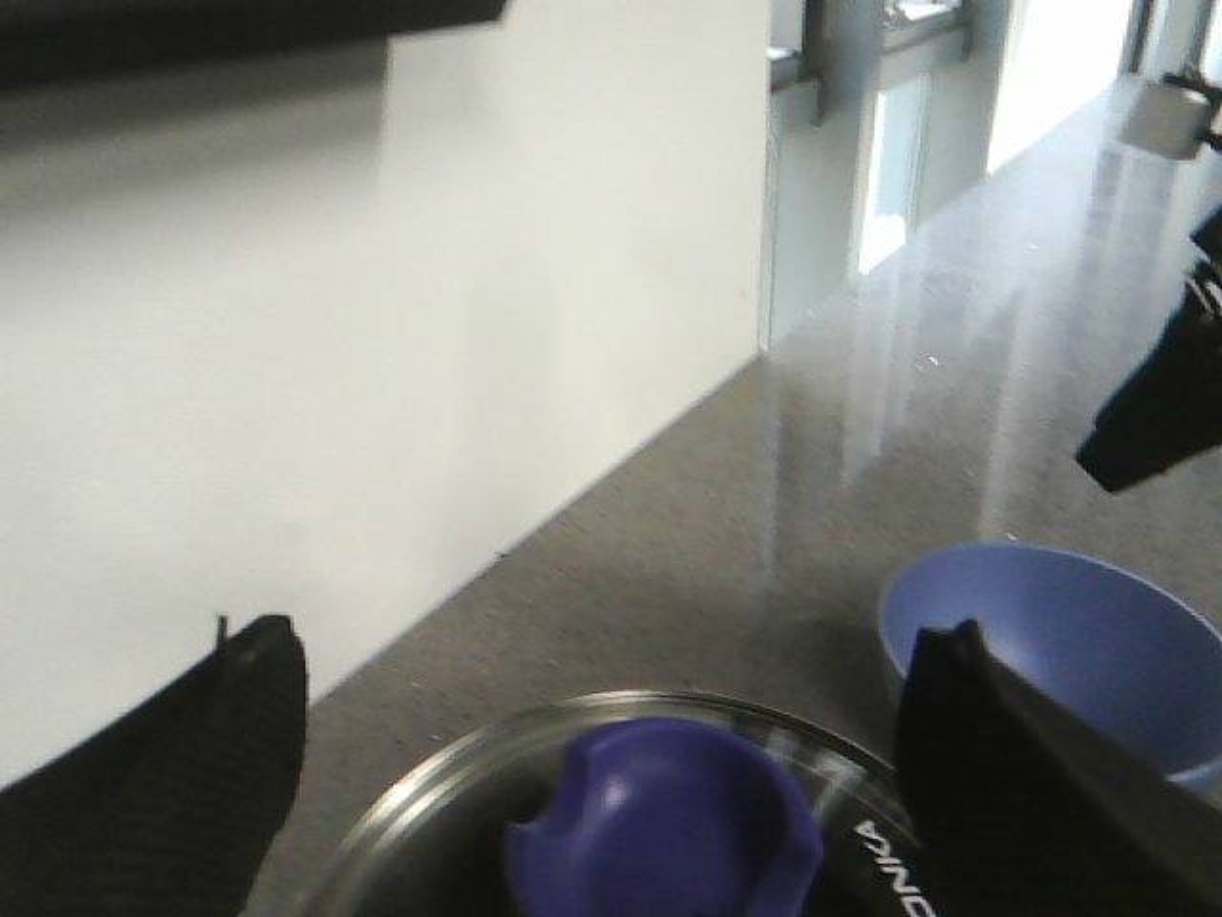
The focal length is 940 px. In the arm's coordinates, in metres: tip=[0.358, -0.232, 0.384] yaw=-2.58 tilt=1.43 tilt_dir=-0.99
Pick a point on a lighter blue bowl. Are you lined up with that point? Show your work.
Lighter blue bowl: pixel (1110, 644)
Going straight down, the gripper lands: below the image
Gap right in the image ≈ 0.220 m
Gap up in the image ≈ 0.247 m
Image right, in the arm's axes = (cos(yaw), sin(yaw)) = (cos(-2.58), sin(-2.58)) = (-0.846, -0.533)
Image up, in the arm's axes = (-sin(yaw), cos(yaw)) = (0.533, -0.846)
Move = gap right · image right + gap up · image up = 0.220 · (-0.846, -0.533) + 0.247 · (0.533, -0.846) = (-0.054, -0.326) m
New position = tip + move = (0.358, -0.232) + (-0.054, -0.326) = (0.304, -0.558) m
Distance to move = √((-0.054)² + (-0.326)²) = 0.330 m
Lined up (within 0.02 m)? 0.330 ≥ 0.02, so no
